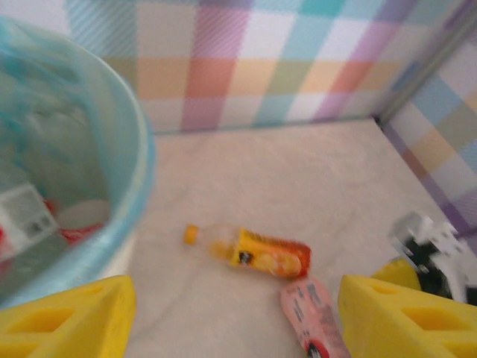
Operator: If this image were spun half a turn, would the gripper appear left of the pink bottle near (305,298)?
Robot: no
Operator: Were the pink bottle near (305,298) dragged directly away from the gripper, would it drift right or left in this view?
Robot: right
